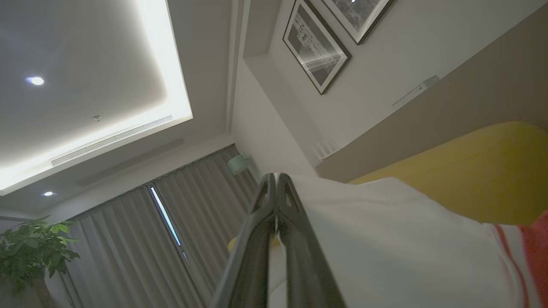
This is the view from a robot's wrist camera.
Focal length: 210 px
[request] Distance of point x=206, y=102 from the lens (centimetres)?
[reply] About 274.5 centimetres.
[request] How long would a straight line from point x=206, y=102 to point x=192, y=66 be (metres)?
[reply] About 0.646 metres.
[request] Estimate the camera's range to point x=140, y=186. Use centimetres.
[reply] About 311.1 centimetres.
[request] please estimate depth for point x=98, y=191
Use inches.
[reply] About 115.8 inches.
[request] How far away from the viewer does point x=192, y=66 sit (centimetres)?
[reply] About 213.7 centimetres.
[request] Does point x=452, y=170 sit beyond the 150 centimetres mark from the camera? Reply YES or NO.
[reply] NO.
